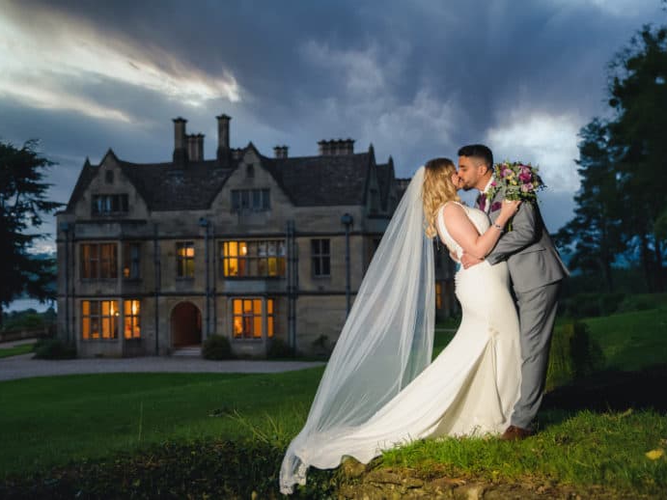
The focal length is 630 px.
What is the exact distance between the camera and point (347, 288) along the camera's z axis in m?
29.5

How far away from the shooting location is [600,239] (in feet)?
166

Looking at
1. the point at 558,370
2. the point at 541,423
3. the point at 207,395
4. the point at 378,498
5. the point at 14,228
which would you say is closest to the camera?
the point at 378,498

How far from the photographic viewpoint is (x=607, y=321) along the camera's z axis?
18.5 metres

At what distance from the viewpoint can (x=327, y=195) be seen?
101 ft

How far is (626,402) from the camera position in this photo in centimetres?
724

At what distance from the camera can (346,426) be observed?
5.87 meters

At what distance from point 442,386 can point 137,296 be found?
28.0m

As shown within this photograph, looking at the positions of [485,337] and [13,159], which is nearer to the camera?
[485,337]

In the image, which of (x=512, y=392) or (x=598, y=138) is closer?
(x=512, y=392)

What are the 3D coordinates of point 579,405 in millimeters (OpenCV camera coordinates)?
(2820, 1786, 7257)

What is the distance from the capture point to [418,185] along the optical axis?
6139mm

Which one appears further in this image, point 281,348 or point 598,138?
point 598,138

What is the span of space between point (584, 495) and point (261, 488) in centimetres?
269

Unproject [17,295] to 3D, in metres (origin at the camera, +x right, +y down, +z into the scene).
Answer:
(-23.92, 3.47, 48.07)

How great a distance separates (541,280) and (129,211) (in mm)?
29447

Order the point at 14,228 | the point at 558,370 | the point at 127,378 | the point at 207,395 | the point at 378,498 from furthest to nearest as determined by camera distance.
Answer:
the point at 14,228 > the point at 127,378 > the point at 207,395 > the point at 558,370 > the point at 378,498

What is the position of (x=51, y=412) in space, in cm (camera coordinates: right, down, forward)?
(-562, 325, 1266)

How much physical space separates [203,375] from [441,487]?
18.8 m

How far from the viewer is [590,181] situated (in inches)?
2036

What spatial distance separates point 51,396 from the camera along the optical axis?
18.3 metres

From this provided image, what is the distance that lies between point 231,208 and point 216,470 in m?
25.7

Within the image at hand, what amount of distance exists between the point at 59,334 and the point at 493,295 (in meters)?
30.4
